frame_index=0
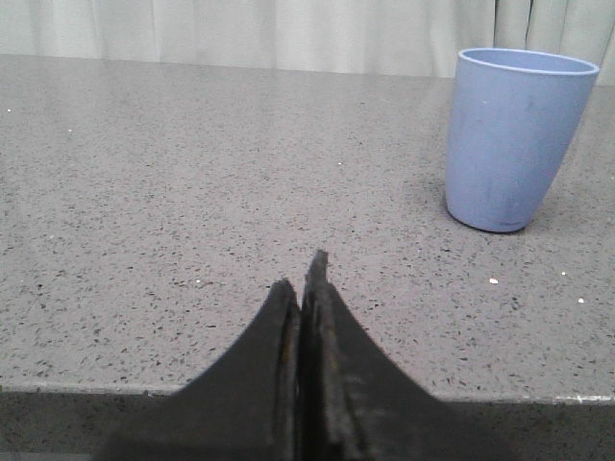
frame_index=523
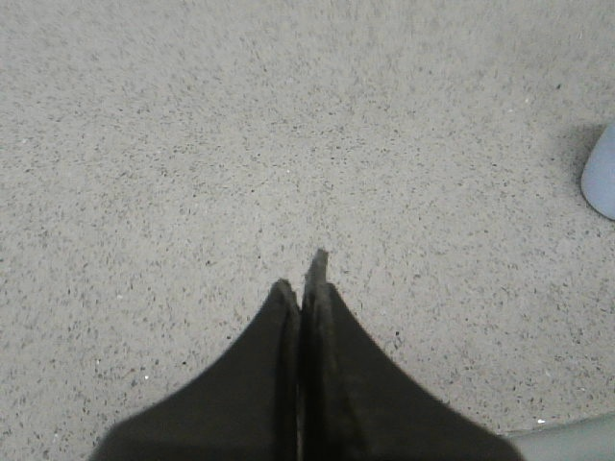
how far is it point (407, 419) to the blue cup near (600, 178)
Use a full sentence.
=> The real-world distance between point (407, 419) and the blue cup near (600, 178) is approximately 12.5 in.
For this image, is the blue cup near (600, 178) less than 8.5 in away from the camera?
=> Nope
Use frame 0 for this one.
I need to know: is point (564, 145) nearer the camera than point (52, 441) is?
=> Nope
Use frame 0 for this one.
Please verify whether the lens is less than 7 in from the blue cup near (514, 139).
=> Nope
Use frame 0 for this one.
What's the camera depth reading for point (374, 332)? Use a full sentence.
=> The distance from the camera to point (374, 332) is 8.6 in.
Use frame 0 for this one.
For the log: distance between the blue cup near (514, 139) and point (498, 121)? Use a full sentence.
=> The straight-line distance between the blue cup near (514, 139) and point (498, 121) is 0.5 in.
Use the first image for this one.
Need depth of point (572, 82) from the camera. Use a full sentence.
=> The estimated depth of point (572, 82) from the camera is 9.9 in.
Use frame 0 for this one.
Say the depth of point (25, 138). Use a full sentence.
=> Relative to the camera, point (25, 138) sits at a depth of 16.5 in.
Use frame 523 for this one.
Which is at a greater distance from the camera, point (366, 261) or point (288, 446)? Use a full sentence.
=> Between point (366, 261) and point (288, 446), the greater distance from the camera belongs to point (366, 261).
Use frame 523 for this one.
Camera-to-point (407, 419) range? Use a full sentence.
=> Point (407, 419) appears at a camera distance of 2.4 in.
